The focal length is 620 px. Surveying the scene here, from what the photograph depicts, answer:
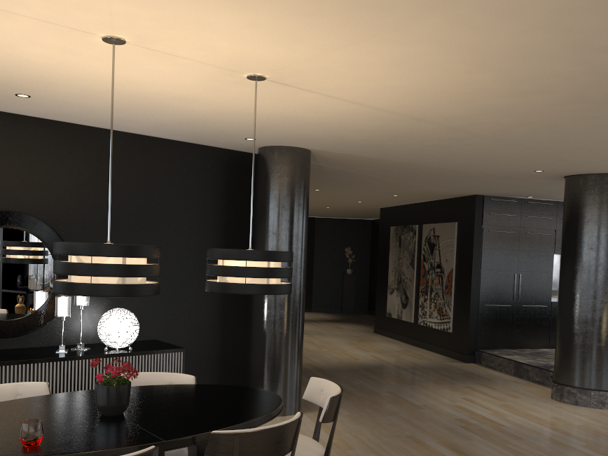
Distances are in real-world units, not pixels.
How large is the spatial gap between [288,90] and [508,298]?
23.6 feet

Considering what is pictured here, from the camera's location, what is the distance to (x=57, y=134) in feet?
18.0

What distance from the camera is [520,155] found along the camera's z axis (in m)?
6.21

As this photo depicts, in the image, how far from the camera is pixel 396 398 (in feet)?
23.4

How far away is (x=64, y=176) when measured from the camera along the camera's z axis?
217 inches

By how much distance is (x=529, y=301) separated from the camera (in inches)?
403

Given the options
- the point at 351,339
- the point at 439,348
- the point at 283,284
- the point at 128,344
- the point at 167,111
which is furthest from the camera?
the point at 351,339

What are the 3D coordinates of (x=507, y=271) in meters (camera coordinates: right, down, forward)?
(3.35, 0.72, 10.11)

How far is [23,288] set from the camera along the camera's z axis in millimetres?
5260

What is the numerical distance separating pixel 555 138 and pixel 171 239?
366 centimetres

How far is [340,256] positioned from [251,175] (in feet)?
36.8

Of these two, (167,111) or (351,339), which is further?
(351,339)

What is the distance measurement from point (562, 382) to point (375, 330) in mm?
6288

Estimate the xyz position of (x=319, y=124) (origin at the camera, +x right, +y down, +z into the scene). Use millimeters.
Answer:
(125, -848, 5184)

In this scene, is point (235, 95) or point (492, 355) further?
point (492, 355)

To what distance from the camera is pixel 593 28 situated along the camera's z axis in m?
2.86

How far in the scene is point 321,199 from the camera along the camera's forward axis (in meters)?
12.2

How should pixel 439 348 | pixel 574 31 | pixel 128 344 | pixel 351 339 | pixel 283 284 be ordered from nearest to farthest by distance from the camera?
pixel 574 31
pixel 283 284
pixel 128 344
pixel 439 348
pixel 351 339

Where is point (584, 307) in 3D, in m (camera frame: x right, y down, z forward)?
(3.30, 0.94, 7.17)

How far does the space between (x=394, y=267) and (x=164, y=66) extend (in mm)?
9394

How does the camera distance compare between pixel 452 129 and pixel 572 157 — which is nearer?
pixel 452 129

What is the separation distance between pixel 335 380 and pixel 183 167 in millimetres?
3581

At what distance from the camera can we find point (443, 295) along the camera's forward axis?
10.7 meters
